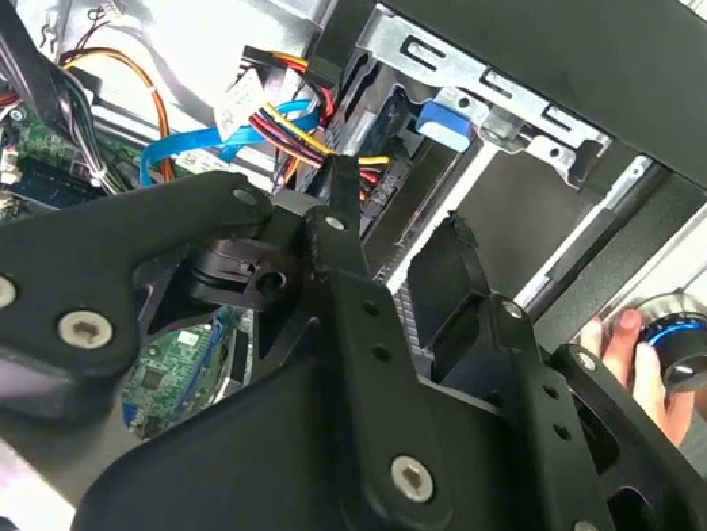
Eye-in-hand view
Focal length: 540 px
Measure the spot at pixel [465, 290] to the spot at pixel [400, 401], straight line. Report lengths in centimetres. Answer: 6.0 centimetres.
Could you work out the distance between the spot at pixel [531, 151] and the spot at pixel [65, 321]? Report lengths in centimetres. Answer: 14.6 centimetres.
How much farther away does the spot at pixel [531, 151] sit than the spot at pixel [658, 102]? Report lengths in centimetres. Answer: 2.3 centimetres.
